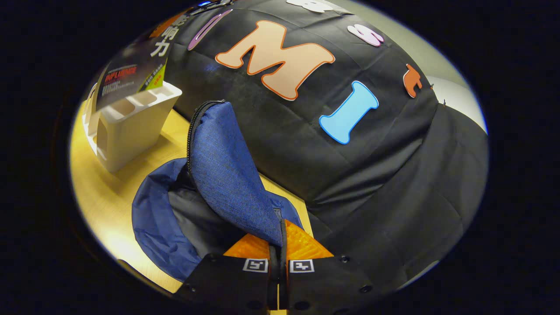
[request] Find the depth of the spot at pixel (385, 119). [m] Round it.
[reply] 0.50 m or so.
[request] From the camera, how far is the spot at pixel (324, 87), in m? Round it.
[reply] About 0.44 m from the camera.
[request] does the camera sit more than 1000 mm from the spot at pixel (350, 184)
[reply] No.
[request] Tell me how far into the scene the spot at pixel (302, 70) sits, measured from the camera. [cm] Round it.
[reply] The spot at pixel (302, 70) sits about 40 cm away.
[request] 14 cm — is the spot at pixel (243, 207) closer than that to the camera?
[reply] Yes.
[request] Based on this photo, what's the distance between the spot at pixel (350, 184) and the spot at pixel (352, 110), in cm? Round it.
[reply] Somewhere around 41 cm.
